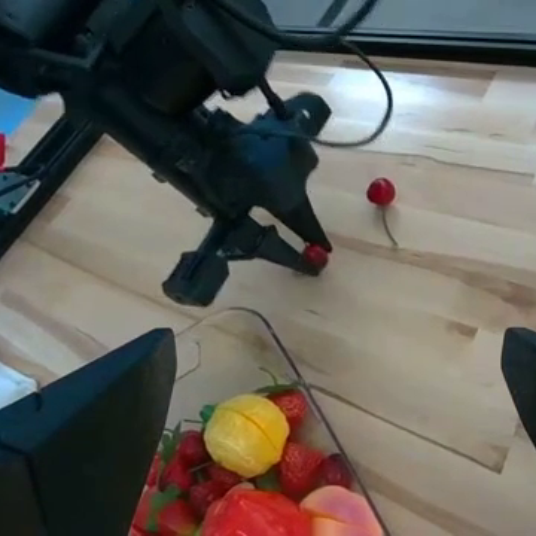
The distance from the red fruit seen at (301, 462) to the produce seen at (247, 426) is 46 mm.
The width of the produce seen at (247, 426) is 47 mm.
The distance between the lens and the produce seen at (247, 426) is 296 mm.
